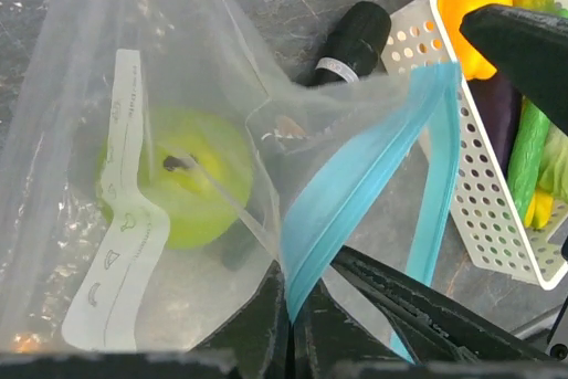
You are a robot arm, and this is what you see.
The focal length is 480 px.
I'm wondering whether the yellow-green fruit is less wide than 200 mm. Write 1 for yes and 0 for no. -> 1
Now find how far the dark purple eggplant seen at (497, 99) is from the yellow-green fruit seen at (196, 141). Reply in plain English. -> Straight line: 301 mm.
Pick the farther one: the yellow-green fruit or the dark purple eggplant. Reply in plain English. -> The dark purple eggplant.
